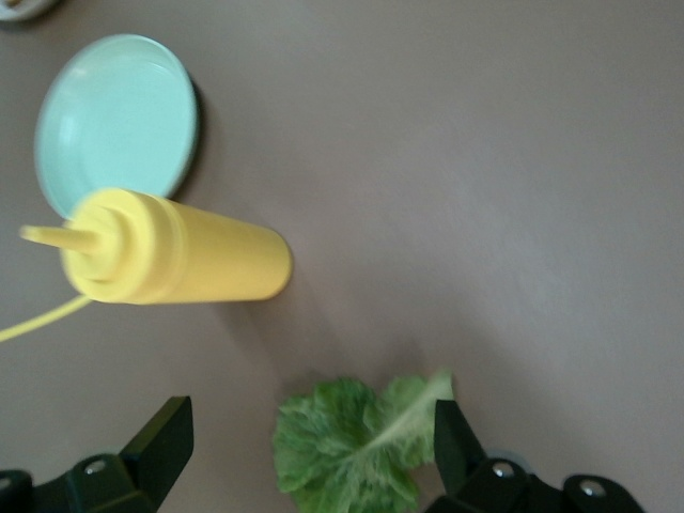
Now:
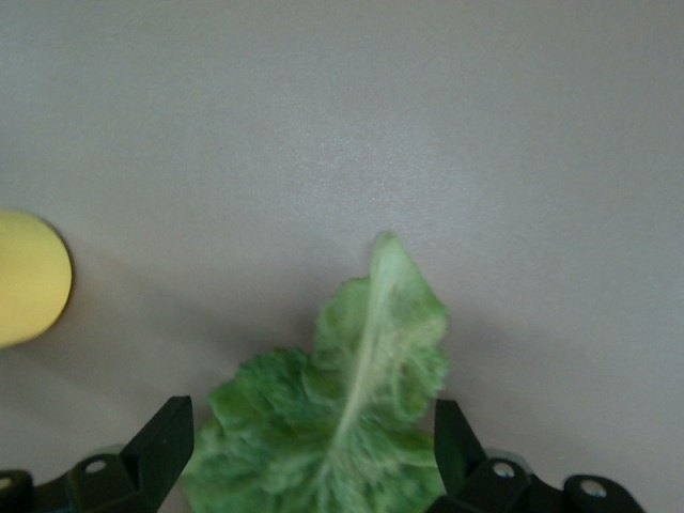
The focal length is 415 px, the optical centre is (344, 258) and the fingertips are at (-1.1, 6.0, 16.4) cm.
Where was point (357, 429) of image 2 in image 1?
[377, 451]
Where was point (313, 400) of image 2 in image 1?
[364, 421]
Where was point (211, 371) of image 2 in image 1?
[323, 372]
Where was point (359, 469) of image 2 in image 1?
[366, 471]
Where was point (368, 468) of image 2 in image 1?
[370, 473]
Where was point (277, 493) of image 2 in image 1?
[320, 452]
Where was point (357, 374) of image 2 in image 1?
[393, 425]
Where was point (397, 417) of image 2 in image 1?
[400, 459]
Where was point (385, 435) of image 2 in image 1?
[388, 463]
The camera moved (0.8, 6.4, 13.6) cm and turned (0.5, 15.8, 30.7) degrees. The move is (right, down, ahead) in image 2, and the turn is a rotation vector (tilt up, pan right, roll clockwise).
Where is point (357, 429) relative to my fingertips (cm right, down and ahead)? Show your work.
Match in image 1: (377, 451)
Lens distortion: small, but the shift is too small to rely on once the turn is undone
Depth ≈ 17.8 cm
Right of the camera = (x - centre x) * depth / focal length = (357 - 344) * 17.8 / 415 = 0.6 cm
Down from the camera = (y - centre y) * depth / focal length = (429 - 258) * 17.8 / 415 = 7.3 cm
Offset = (right, down, depth) - fingertips = (0.6, 7.3, 17.8) - (-1.1, 6.0, 16.4) = (1.7, 1.3, 1.4) cm
Between the fingers? maybe
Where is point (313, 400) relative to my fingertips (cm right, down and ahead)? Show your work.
Match in image 1: (364, 421)
Lens distortion: small
Without the rotation = (364, 421) rotated by (-0.5, -15.8, -30.7) degrees = (336, 421)
Parallax in x = 336 - 313 = 23 px
Pixels from centre = 336 - 344 = -8 px
Depth = (focal length * move right - pixels from centre * move ahead) / parallax = (415 * 0.8 - (-8) * 13.6) / 23 = (332 - (-108.8)) / 23 = 440.8 / 23 = 19.2 cm
Right of the camera = (x - centre x) * depth / focal length = (313 - 344) * 19.2 / 415 = -1.4 cm
Down from the camera = (y - centre y) * depth / focal length = (400 - 258) * 19.2 / 415 = 6.6 cm
Offset = (right, down, depth) - fingertips = (-1.4, 6.6, 19.2) - (-1.1, 6.0, 16.4) = (-0.3, 0.6, 2.8) cm
Between the fingers? no
